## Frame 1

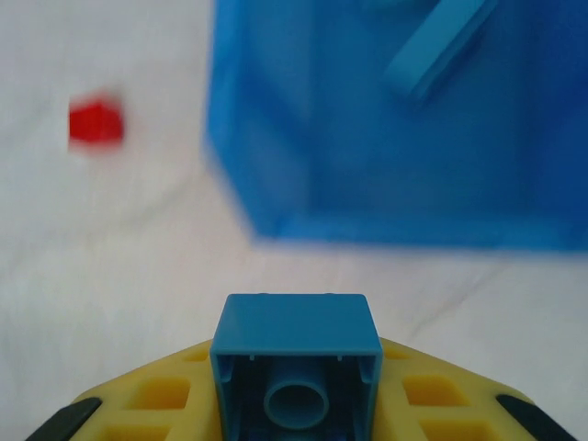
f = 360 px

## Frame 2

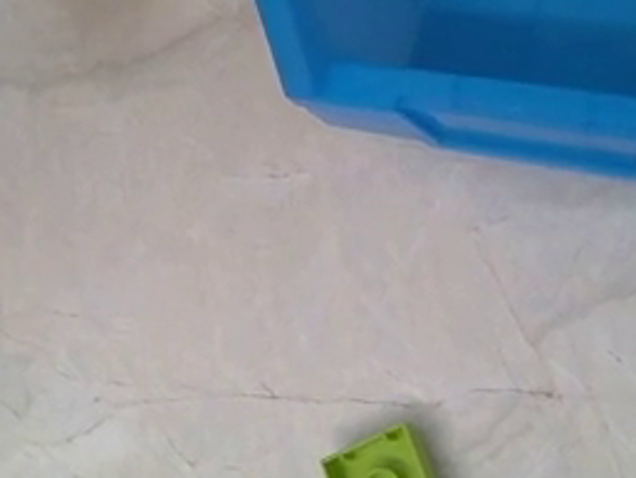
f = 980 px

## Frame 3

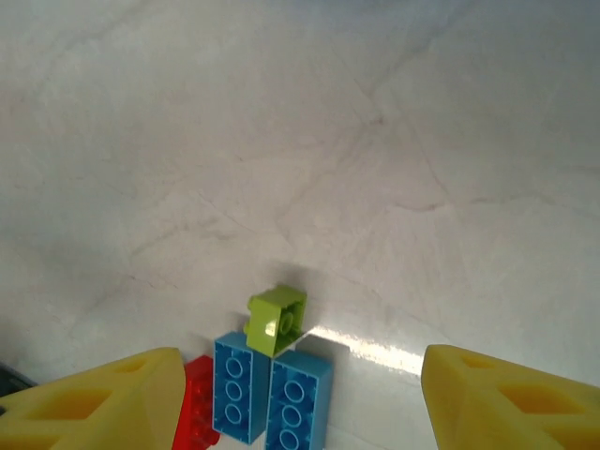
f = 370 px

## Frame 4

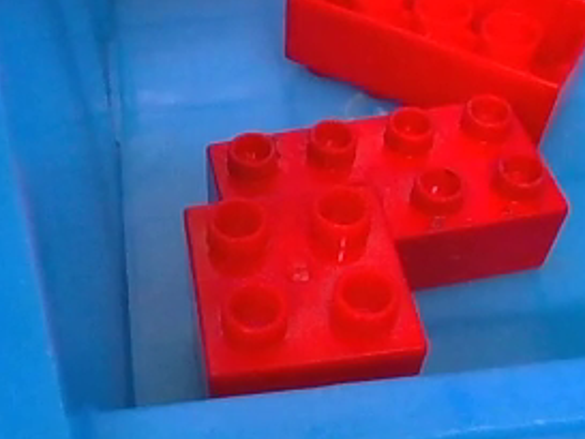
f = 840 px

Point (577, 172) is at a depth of 19.7 centimetres.
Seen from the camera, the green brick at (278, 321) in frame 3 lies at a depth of 20.5 centimetres.
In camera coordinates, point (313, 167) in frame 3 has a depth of 22.2 centimetres.
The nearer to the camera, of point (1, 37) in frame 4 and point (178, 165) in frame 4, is point (1, 37) in frame 4.
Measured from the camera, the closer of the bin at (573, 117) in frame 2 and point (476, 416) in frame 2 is the bin at (573, 117) in frame 2.
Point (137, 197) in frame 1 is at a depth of 27.4 centimetres.
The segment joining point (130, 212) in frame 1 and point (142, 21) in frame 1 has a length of 15.4 centimetres.
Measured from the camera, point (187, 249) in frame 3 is 27.8 centimetres away.
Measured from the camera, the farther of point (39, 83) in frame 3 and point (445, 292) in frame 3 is point (39, 83) in frame 3.
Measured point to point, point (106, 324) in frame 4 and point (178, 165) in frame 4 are 7.3 centimetres apart.
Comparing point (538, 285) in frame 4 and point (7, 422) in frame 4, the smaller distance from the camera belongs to point (7, 422) in frame 4.
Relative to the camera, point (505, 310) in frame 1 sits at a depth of 20.1 centimetres.
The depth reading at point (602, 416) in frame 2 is 30.0 centimetres.
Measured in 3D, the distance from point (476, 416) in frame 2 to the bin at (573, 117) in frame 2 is 10.6 centimetres.
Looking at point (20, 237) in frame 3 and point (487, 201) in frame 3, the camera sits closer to point (487, 201) in frame 3.
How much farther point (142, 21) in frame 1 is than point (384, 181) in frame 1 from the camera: 6.5 centimetres.
